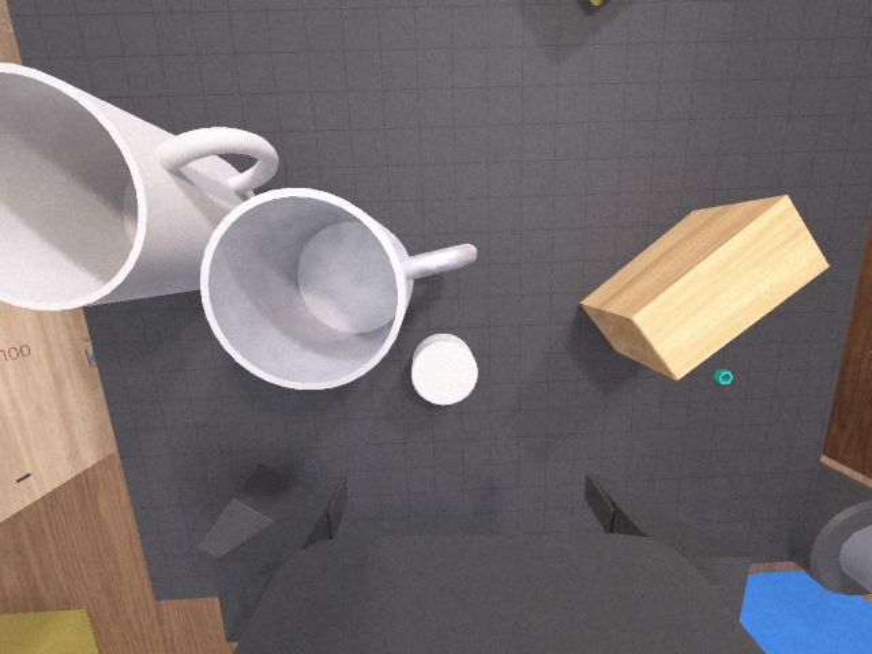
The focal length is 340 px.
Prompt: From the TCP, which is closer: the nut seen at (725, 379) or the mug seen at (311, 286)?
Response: the mug

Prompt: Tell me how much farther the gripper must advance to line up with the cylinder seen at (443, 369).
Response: 3.1 inches

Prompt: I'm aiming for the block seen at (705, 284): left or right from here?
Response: right

